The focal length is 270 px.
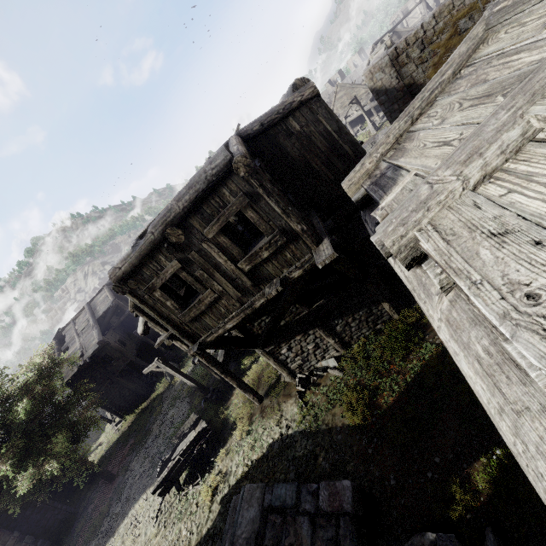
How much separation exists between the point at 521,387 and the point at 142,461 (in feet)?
72.0

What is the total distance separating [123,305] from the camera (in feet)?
86.6

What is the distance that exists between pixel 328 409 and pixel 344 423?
0.90m

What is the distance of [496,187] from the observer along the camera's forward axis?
1.62m

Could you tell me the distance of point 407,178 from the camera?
2.68 m

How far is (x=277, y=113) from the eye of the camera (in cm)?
729

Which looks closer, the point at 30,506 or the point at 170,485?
the point at 170,485

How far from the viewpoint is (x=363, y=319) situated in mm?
10133

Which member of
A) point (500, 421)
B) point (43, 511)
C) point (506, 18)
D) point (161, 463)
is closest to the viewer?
point (500, 421)

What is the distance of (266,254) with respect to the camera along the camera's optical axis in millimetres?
6559

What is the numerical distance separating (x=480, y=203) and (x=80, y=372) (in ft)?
98.7

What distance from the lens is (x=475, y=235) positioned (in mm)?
1481

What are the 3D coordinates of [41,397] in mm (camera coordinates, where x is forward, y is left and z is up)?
(15430, 13091, -7016)

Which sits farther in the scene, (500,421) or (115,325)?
(115,325)

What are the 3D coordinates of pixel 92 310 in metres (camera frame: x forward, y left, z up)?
(26.53, 17.54, -3.61)

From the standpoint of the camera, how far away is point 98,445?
28406mm

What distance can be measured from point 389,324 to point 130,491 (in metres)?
17.8

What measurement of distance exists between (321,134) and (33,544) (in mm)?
28856

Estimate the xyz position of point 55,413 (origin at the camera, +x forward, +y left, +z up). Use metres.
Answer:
(16.94, 13.47, -8.71)

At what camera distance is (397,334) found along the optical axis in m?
8.77

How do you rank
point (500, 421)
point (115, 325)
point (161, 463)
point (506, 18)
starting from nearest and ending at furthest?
1. point (500, 421)
2. point (506, 18)
3. point (161, 463)
4. point (115, 325)

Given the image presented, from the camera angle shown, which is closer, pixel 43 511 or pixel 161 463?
pixel 161 463

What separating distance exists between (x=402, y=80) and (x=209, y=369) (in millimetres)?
17503
